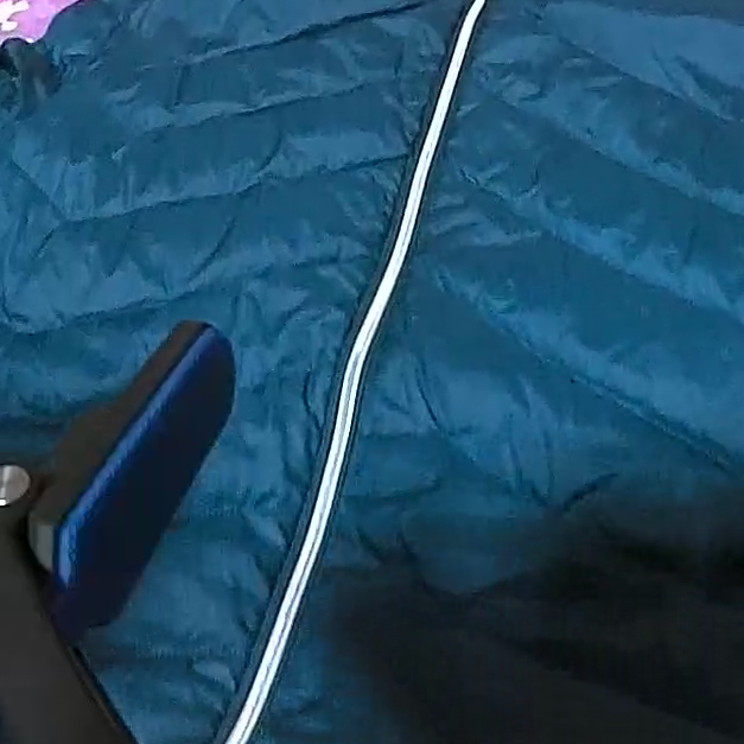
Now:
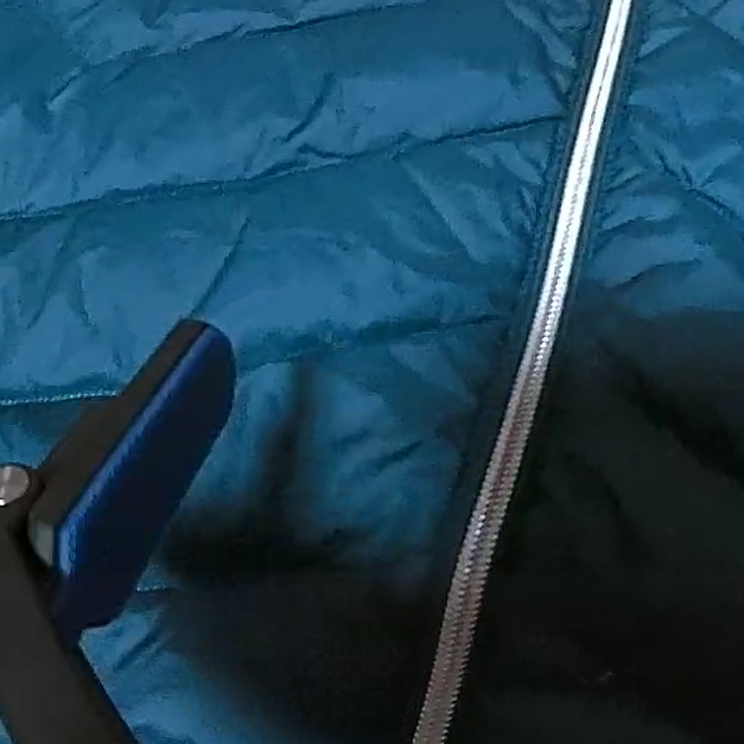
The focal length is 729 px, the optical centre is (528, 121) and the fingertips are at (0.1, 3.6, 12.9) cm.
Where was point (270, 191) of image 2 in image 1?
[250, 199]
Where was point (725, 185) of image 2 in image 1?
[498, 184]
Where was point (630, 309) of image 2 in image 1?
[443, 249]
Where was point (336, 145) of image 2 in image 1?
[285, 173]
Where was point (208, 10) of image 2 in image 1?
[206, 101]
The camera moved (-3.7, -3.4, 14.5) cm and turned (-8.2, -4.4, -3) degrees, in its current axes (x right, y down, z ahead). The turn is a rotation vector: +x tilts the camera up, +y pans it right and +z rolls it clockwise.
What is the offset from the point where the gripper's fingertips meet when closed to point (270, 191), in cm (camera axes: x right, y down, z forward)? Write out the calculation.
In image 1: (250, 199)
Lens distortion: large, but it has little effect on this depth
Corrected for the turn = (250, 199) rotated by (8.2, 4.4, 3) degrees = (312, 81)
Disparity in y = 81 - 191 = -110 px
Pixels from centre = 81 - 121 = -40 px
Depth = (focal length * move down - pixels from centre * move ahead) / disparity = (729 * (-3.4) - (-40) * 14.5) / (-110) = (-2478.6 - (-580)) / (-110) = -1898.6 / (-110) = 17.3 cm
Right of the camera ≈ -6.4 cm
Down from the camera ≈ 1.7 cm
From the fingertips = (right, down, depth) - fingertips = (-6.4, 1.7, 17.3) - (0.1, 3.6, 12.9) = (-6.5, -1.9, 4.4) cm
Is that point where the fingertips would close? no
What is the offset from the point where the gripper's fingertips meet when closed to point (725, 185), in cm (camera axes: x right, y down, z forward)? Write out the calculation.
In image 1: (498, 184)
Lens distortion: small
Corrected for the turn = (498, 184) rotated by (8.2, 4.4, 3) degrees = (554, 79)
Disparity in x = 554 - 725 = -171 px
Pixels from centre = 554 - 528 = 26 px
Depth = (focal length * move right - pixels from centre * move ahead) / disparity = (729 * (-3.7) - 26 * 14.5) / (-171) = (-2697.3 - 377) / (-171) = -3074.3 / (-171) = 18.0 cm
Right of the camera = (x - centre x) * depth / focal length = (725 - 528) * 18.0 / 729 = 4.9 cm
Down from the camera = (y - centre y) * depth / focal length = (185 - 121) * 18.0 / 729 = 1.6 cm
From the fingertips = (right, down, depth) - fingertips = (4.9, 1.6, 18.0) - (0.1, 3.6, 12.9) = (4.8, -2.0, 5.1) cm
Is that point where the fingertips would close? no
